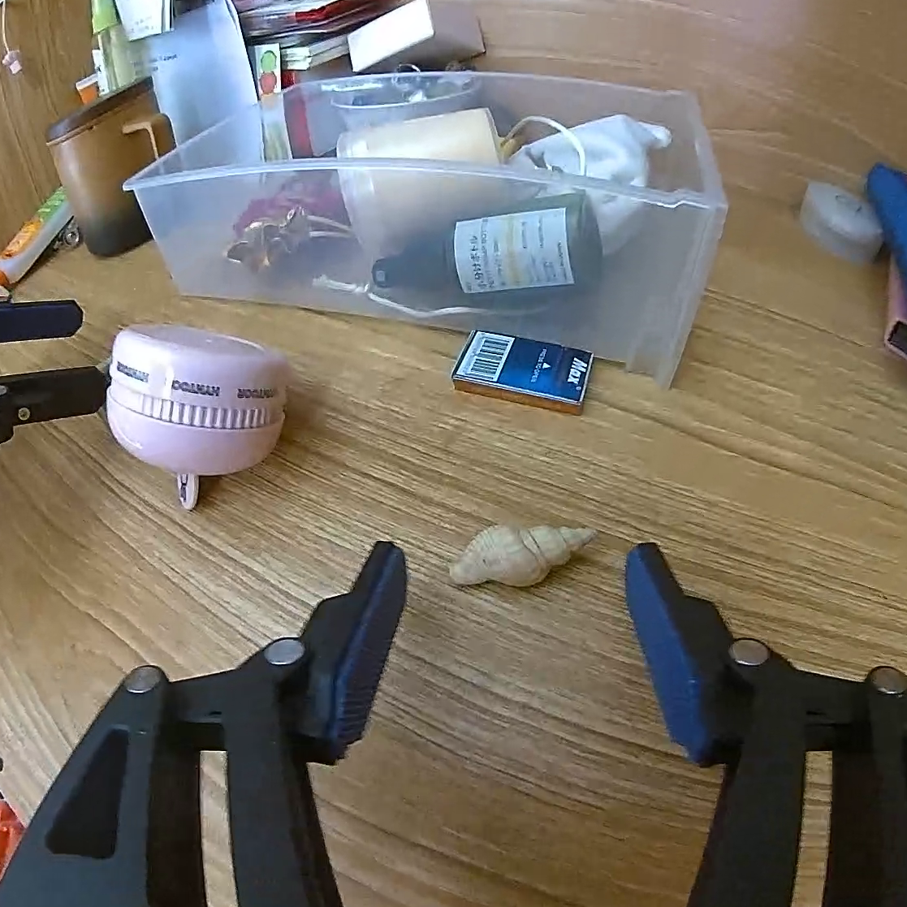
**Question:** Which of the beige seashell at (521, 554) or the small white disc at (838, 218) could a straight wire from the camera reach using the shorter length? Return JSON.
**Answer:** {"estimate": "the beige seashell"}

**Question:** Would light from a torch held at the small white disc at (838, 218) have to travel left or right across the picture to reach the beige seashell at (521, 554)? Return JSON.
**Answer:** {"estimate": "left"}

**Question:** If I'm looking into the lens and want the small white disc at (838, 218) moved next to the beige seashell at (521, 554), do I move it to my right or left? Return JSON.
**Answer:** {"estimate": "right"}

**Question:** Would the beige seashell at (521, 554) lead if the beige seashell at (521, 554) and the small white disc at (838, 218) got reeled in toward the camera together? Return JSON.
**Answer:** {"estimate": "yes"}

